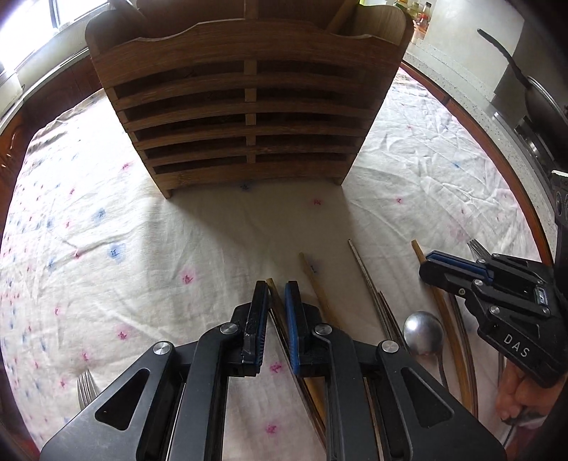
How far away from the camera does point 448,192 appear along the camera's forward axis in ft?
0.582

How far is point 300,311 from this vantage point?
90 mm

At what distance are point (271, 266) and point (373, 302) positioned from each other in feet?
0.232

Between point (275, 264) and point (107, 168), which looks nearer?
point (275, 264)

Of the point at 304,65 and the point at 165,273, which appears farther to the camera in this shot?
the point at 165,273

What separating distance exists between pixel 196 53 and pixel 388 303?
17.5cm

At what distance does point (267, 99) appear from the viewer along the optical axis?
94 mm

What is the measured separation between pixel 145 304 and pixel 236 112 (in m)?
0.124

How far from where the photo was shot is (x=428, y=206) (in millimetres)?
166

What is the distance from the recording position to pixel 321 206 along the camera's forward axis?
0.155 meters

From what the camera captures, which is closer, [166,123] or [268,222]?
[166,123]

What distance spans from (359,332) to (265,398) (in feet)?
0.228

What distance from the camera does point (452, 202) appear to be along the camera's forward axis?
17.2 centimetres

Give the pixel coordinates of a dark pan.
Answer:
(533, 96)

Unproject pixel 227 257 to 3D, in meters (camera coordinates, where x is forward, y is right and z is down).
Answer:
(0.134, -0.028, 0.015)

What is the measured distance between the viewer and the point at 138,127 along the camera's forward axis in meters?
0.091

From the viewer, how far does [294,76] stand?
8.3cm

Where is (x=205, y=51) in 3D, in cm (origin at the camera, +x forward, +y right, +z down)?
(6.4, -2.8, -7.5)
